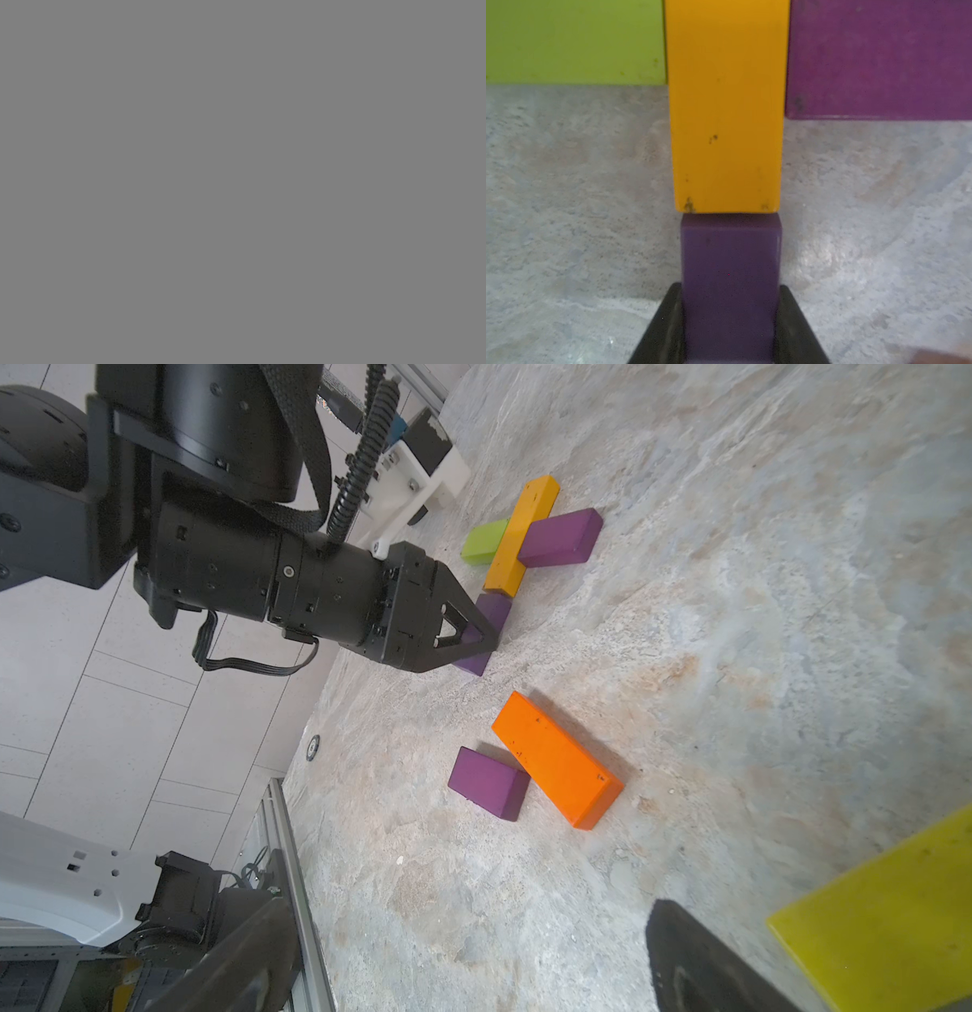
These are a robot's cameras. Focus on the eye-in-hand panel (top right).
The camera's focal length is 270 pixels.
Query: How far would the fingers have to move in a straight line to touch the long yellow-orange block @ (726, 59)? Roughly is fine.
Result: Approx. 8 cm.
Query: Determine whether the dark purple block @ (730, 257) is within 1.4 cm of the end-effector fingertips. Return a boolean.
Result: False
